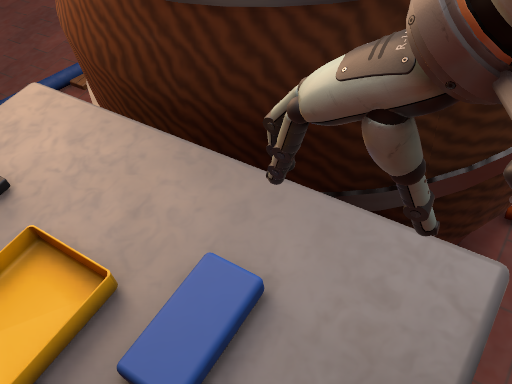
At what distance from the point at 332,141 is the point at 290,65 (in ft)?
0.529

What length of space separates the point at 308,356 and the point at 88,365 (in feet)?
0.760

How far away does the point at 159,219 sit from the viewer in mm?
624

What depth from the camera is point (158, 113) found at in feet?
3.082

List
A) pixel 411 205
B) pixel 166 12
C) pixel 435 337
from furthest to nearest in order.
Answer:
1. pixel 166 12
2. pixel 435 337
3. pixel 411 205

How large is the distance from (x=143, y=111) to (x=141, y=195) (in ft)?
1.190

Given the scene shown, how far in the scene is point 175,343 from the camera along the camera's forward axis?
0.479 m

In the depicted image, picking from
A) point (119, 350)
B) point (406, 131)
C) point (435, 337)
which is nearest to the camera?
point (406, 131)

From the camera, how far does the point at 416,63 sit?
7.93 inches

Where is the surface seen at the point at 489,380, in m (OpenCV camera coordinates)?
(0.606, 0.489, 1.241)

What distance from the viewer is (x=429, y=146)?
0.878 metres

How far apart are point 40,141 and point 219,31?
0.336 meters

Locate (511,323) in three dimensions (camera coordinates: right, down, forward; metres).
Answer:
(0.710, 0.365, 1.330)

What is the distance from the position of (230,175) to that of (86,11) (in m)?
0.519

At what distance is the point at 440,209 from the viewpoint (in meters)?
1.042

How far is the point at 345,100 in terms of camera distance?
22.5 cm

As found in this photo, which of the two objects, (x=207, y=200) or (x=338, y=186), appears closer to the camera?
(x=207, y=200)

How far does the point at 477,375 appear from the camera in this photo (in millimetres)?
1253

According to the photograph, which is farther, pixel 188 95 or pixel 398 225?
pixel 188 95

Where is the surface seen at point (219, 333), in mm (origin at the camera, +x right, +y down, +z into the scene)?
(-37, 142, 481)

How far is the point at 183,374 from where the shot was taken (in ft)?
1.502

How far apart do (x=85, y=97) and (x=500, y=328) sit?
6.457 feet

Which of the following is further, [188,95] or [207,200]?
[188,95]
